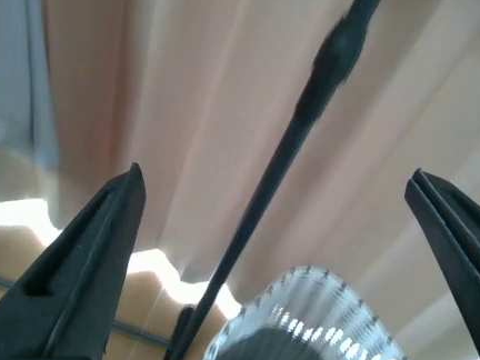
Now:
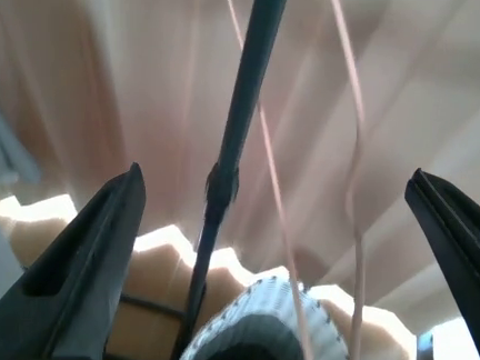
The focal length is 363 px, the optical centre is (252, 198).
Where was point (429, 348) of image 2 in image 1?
out of view
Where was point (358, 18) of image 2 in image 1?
out of view
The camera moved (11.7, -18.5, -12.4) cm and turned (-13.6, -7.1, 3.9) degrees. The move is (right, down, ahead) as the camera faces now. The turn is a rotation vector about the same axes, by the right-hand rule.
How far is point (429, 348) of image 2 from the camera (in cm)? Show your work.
Same point in image 1: out of view, so can't triangulate
Depth by eye ≈ 107.5 cm
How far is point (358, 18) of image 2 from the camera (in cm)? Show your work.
Same point in image 1: out of view, so can't triangulate
Depth by eye ≈ 43.5 cm
